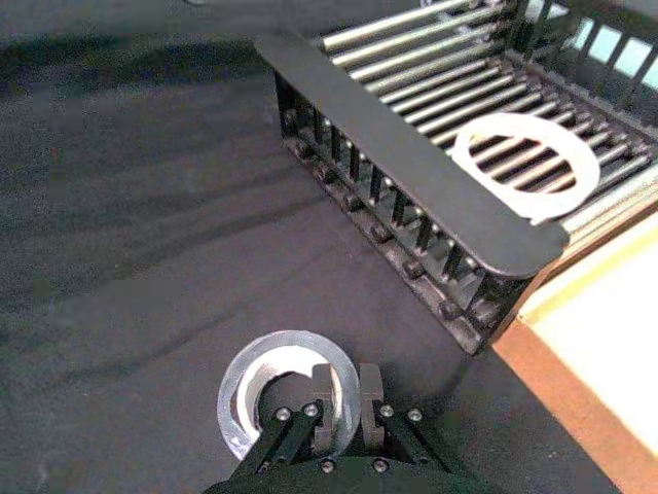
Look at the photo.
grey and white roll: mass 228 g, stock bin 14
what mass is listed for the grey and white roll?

228 g

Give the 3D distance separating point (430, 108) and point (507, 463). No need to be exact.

approx. 26 cm

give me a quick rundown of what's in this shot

A dark gripper is at a grey and white tape-like roll on black cloth, with a white ring on a black rack of shiny rods and a wooden-looking edge at the right.

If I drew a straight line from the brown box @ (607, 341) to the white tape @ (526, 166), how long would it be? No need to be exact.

approx. 14 cm

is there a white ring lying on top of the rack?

Yes, there is.

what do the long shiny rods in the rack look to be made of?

Metal, by the look of it.

